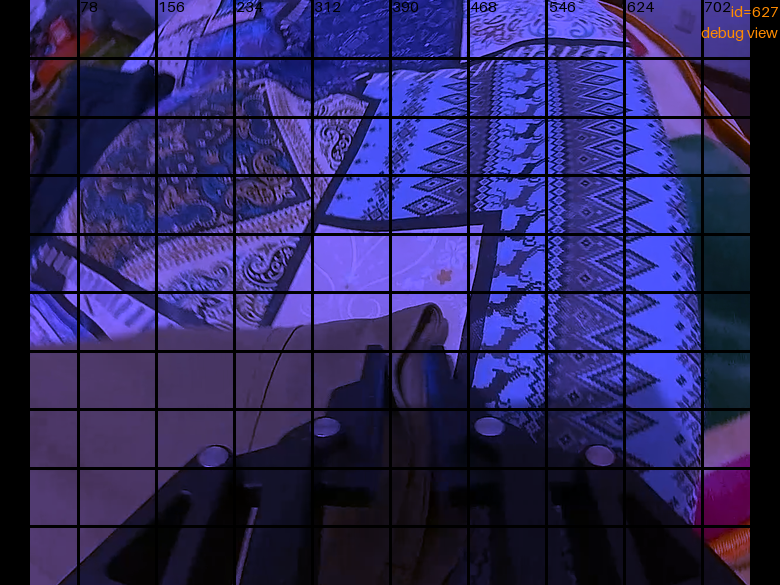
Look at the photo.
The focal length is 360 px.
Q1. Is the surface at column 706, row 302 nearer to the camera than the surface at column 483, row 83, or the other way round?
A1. surface at column 706, row 302

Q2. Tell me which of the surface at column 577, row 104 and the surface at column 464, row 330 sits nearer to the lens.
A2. surface at column 464, row 330

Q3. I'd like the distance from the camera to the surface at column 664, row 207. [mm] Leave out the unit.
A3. 112

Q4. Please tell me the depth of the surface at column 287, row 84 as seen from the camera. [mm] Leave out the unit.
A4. 242

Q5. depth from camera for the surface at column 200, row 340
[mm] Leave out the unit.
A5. 134

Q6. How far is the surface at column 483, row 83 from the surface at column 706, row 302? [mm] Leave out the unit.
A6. 178

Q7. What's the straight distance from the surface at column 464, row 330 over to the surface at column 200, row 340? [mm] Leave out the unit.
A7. 106

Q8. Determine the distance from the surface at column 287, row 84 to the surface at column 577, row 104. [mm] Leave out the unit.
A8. 212

